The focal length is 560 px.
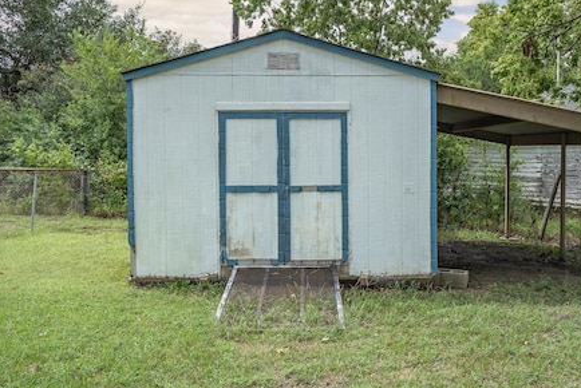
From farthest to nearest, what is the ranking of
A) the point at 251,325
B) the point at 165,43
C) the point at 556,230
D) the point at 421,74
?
the point at 165,43 > the point at 556,230 > the point at 421,74 > the point at 251,325

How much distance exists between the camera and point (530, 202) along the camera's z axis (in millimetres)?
11886

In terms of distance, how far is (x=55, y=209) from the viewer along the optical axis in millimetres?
11666

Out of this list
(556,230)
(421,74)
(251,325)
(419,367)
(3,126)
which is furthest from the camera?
(3,126)

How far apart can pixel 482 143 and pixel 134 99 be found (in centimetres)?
924

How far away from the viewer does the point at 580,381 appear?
3401mm

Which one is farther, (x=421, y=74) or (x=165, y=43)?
(x=165, y=43)

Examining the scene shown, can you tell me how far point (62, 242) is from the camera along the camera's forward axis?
29.2 feet

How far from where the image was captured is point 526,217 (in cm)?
1038

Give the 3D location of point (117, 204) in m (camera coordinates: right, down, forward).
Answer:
(-3.64, 0.20, 12.22)

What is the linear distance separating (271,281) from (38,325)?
6.66ft

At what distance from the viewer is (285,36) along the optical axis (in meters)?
5.75

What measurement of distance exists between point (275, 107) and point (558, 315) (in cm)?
337

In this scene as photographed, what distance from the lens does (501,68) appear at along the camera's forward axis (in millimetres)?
9155

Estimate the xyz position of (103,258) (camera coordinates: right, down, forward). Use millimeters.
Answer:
(-2404, 835, 7538)

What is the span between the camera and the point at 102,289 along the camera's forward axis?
585cm

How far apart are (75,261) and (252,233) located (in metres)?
2.77

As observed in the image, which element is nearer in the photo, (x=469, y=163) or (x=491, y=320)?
(x=491, y=320)

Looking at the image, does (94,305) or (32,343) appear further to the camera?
(94,305)

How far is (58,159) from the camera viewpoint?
1248 centimetres

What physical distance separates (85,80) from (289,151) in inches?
395

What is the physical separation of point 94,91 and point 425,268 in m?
10.5

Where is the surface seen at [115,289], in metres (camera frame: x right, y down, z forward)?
(-1.74, 0.96, 5.84)
